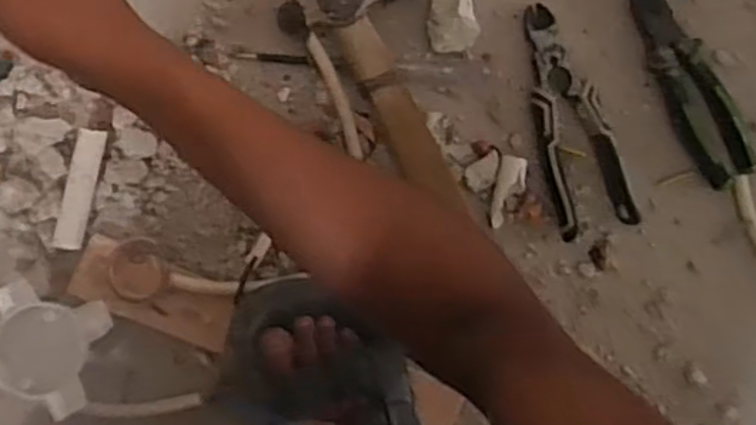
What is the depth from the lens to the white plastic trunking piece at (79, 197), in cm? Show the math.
Edge pixels: (94, 129), (64, 250)
Real span across the line of sight ≈ 9.2 cm
Span in pixels = √((94 - 64)² + (250 - 129)²) = 125 px
Focal length ≈ 820 px
Distance = focal length × real span / span in pixels = 820 × 9.2 / 125 = 60.4 cm
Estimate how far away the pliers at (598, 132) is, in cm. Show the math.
Edge pixels: (546, 5), (619, 220)
Real span across the line of sight ≈ 18.4 cm
Span in pixels = √((619 - 546)² + (220 - 5)²) = 227 px
Distance = focal length × real span / span in pixels = 820 × 18.4 / 227 = 66.5 cm
